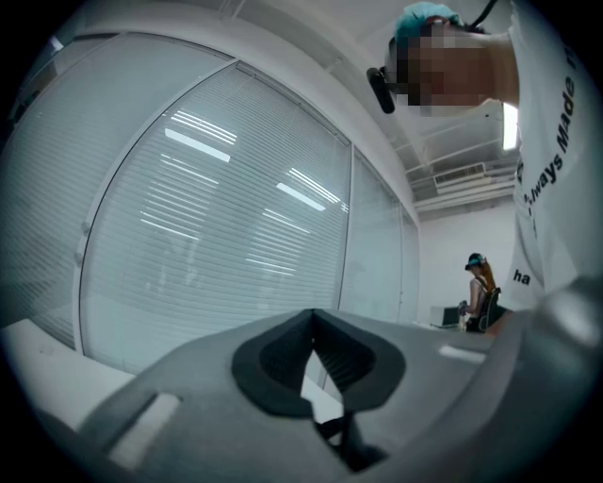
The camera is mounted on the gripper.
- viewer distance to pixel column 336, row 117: 1.24 meters
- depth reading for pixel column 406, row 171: 2.61 meters
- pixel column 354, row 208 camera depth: 1.14 meters
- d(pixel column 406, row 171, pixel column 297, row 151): 3.11 meters
